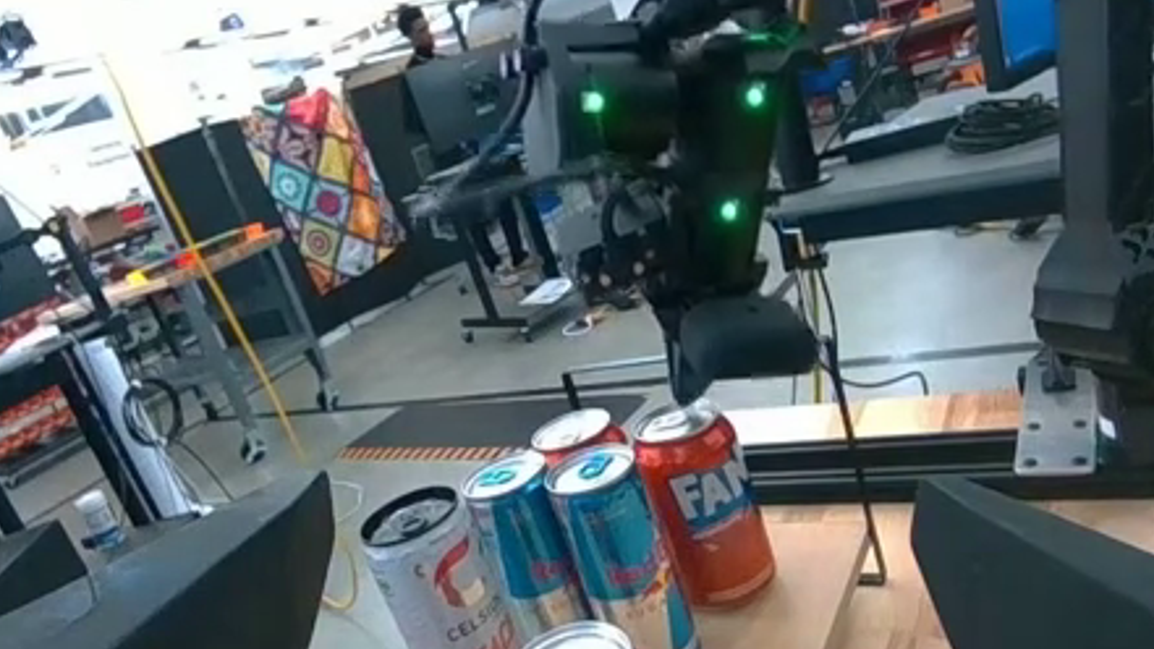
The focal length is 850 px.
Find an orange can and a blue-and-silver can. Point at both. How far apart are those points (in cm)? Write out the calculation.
Orange can: pixel (689, 459), depth ≈ 49.8 cm
Blue-and-silver can: pixel (626, 566), depth ≈ 45.6 cm
Offset in the image plane ≈ 6.7 cm
Depth offset = 49.8 − 45.6 = 4.2 cm
Distance = √(offset in the image plane² + depth offset²) = √(6.7² + 4.2²) = 7.9 cm
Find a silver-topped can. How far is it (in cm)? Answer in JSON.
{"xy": [433, 571], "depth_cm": 41.5}
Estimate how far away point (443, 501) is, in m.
0.441
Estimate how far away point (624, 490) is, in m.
0.450
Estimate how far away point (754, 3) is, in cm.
39.5
